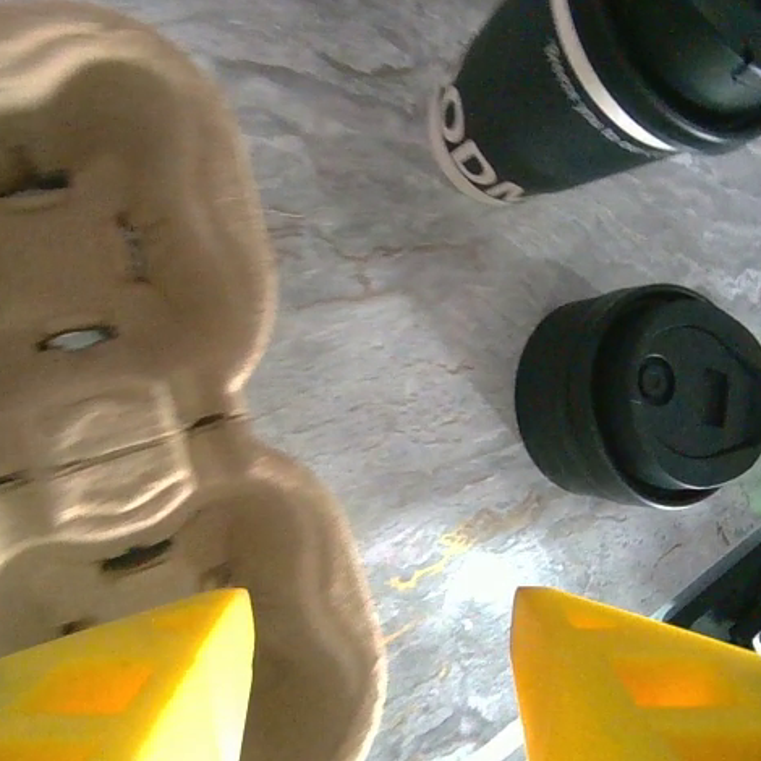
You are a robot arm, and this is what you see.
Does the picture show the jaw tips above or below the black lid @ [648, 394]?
Below
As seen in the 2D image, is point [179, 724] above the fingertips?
No
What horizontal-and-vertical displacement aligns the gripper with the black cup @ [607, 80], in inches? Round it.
Right 2 inches / up 3 inches
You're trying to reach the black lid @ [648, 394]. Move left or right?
Right
